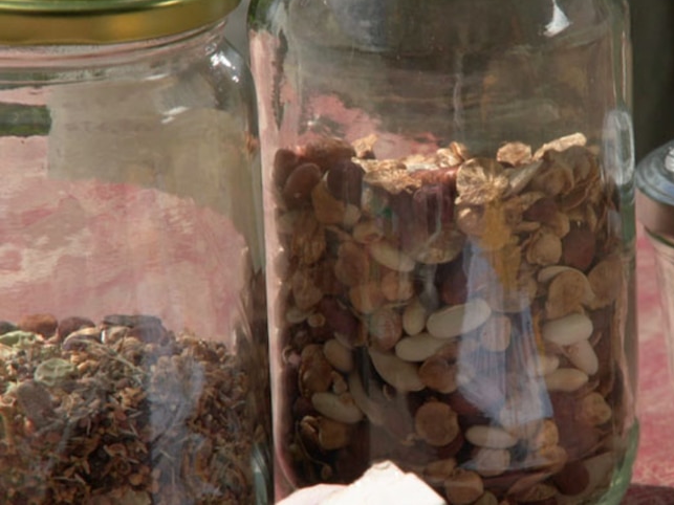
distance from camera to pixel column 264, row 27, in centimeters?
52.2 centimeters.
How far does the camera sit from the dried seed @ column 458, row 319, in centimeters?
50.4 centimeters.
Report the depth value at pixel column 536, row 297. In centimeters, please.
50.9 centimeters.
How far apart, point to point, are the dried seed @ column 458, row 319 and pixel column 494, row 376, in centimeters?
1.7 centimeters.
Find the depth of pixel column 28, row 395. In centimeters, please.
46.7 centimeters.
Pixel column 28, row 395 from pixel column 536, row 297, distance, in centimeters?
11.8 centimeters.
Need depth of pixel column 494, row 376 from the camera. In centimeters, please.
51.1 centimeters.
